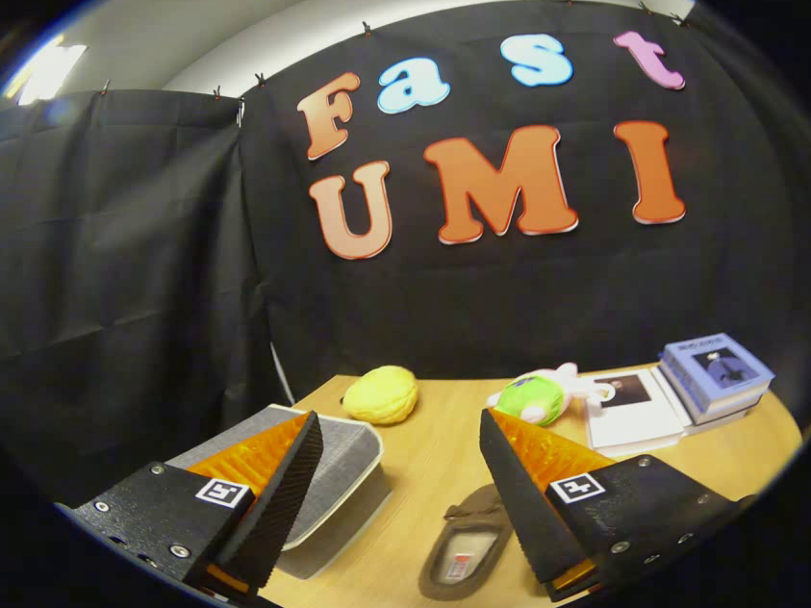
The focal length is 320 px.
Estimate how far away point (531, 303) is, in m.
0.756
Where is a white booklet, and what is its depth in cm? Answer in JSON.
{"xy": [633, 409], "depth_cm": 39.7}
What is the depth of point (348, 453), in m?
0.306
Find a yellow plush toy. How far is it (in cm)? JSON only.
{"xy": [380, 393], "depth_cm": 59.4}
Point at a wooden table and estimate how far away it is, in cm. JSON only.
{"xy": [442, 464], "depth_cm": 44.8}
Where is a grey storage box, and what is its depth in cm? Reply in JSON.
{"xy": [344, 464], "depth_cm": 29.5}
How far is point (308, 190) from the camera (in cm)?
102.7
